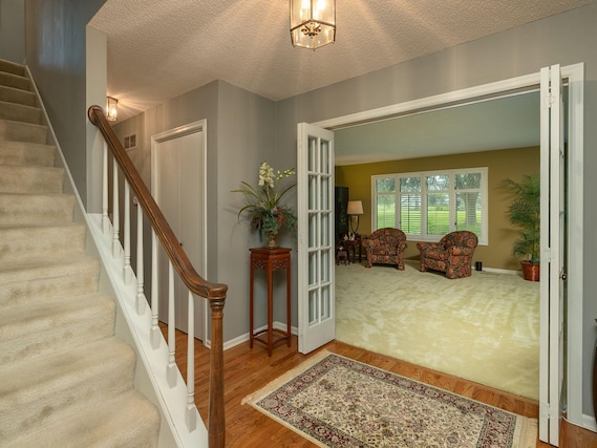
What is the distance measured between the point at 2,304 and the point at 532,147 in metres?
7.90

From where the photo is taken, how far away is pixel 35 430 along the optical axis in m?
1.22

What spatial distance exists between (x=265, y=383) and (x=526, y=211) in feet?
19.4

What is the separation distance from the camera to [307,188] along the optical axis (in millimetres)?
2938

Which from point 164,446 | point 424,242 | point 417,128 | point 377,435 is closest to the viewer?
point 164,446

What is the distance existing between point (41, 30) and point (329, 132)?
269cm

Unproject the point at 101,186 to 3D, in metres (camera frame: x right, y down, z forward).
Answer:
(-1.32, -0.25, 2.08)

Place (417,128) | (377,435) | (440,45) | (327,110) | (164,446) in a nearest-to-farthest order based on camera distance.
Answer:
1. (164,446)
2. (377,435)
3. (440,45)
4. (327,110)
5. (417,128)

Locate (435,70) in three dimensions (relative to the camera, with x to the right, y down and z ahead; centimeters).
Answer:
(102, -115, 244)

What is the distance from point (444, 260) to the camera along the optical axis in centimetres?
615

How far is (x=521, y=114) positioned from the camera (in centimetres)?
426

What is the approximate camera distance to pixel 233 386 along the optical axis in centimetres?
231

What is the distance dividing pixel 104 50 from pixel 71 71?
0.30 meters

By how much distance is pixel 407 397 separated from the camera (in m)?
2.22

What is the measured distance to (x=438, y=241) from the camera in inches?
292

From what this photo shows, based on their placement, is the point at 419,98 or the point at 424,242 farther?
the point at 424,242

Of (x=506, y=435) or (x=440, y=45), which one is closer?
(x=506, y=435)

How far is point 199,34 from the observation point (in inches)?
84.5

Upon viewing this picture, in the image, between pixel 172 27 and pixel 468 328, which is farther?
pixel 468 328

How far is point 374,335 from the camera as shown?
3286 mm

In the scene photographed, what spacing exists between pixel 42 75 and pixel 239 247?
2.24 meters

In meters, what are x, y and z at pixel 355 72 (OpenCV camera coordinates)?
(0.48, -1.29, 2.75)

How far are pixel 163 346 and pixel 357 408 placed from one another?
1.30 m
